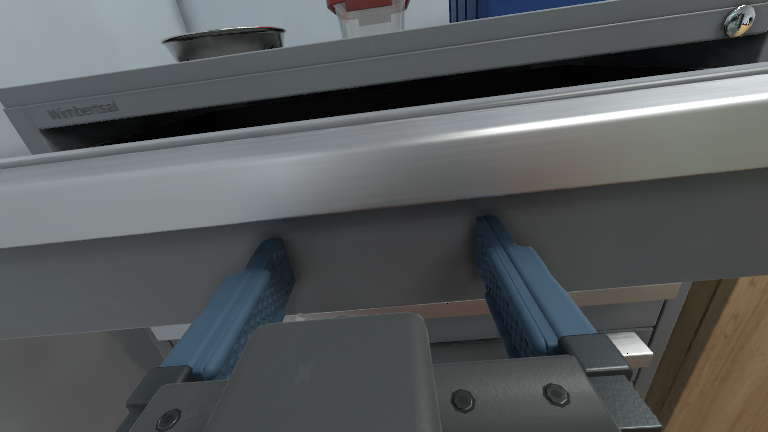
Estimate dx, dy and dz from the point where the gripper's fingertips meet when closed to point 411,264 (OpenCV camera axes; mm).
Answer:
(16, 8, 4)

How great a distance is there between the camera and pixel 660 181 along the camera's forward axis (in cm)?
13.9

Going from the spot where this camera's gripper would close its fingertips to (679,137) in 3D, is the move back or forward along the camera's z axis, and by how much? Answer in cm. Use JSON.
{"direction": "back", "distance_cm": 6.1}

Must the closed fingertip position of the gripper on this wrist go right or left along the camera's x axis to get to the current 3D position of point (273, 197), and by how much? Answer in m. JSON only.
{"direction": "left", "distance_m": 0.037}

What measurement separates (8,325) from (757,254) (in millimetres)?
415

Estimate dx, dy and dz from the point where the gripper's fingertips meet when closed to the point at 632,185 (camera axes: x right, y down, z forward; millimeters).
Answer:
(114, -31, -17)

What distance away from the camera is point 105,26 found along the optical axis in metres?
0.47

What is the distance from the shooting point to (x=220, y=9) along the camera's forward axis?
25.51 inches

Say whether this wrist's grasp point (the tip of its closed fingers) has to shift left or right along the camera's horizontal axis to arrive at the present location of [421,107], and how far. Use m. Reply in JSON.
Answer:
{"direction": "right", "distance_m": 0.018}

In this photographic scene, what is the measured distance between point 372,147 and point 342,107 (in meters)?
0.46

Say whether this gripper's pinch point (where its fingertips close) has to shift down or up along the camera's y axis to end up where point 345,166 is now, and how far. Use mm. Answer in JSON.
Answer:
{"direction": "up", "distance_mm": 34}

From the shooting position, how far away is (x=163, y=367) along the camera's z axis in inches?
3.46

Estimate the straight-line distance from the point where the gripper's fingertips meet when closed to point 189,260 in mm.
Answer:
100

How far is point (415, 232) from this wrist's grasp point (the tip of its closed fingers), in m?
0.02

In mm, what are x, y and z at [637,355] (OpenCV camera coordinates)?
(302, 166, 369)

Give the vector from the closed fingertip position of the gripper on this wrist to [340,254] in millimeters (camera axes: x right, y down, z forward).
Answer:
(-21, 2, 1)

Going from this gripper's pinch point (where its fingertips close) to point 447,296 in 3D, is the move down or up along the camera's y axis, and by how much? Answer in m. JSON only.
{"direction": "down", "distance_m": 0.027}

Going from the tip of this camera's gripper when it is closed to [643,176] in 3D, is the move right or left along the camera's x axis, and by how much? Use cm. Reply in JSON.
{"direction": "right", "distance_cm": 8.8}

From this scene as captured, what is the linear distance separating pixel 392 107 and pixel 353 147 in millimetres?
458

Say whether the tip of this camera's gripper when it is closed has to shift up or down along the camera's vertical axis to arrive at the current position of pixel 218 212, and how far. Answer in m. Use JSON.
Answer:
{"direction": "up", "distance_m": 0.019}
